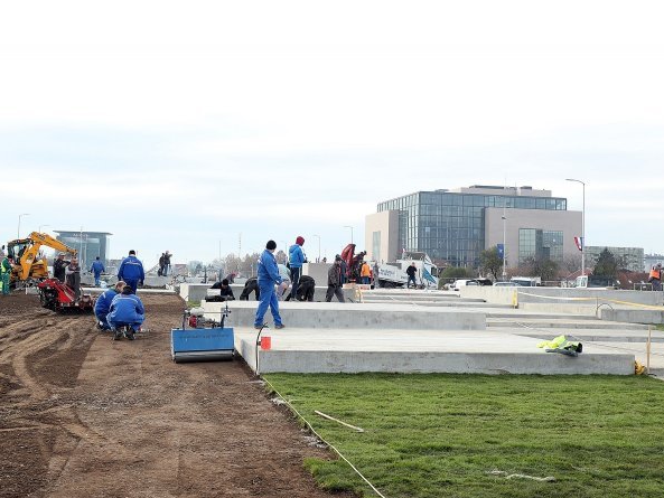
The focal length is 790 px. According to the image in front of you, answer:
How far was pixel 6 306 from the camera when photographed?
93.9 feet

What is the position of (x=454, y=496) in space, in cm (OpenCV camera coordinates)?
(85, 174, 560)

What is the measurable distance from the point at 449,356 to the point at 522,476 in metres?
5.44

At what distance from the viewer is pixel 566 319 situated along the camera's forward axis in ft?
68.0

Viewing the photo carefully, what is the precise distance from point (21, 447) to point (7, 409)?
195 cm

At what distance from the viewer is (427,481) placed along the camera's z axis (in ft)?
19.3

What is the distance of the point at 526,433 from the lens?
25.2 ft

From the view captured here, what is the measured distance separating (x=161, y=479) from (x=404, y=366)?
5990 mm

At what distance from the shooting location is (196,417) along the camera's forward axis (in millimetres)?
8294

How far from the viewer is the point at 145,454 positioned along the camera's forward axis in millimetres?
6644

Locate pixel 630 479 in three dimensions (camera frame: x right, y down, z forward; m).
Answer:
(2.29, 1.77, 6.20)

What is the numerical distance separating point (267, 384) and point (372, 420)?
2.49m

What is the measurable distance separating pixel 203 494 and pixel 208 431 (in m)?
2.07

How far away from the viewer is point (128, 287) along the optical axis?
52.4 ft

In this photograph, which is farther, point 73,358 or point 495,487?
point 73,358

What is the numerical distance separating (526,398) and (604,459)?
2.95 metres

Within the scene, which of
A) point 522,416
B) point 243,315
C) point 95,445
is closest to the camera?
point 95,445

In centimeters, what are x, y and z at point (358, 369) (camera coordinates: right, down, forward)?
(38, 172, 1123)

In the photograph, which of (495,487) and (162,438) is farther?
(162,438)

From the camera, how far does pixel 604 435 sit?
7731 mm

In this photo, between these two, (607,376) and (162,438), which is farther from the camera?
(607,376)

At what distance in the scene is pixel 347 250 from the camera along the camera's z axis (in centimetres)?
3498

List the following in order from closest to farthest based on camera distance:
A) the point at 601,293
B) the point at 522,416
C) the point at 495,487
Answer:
1. the point at 495,487
2. the point at 522,416
3. the point at 601,293
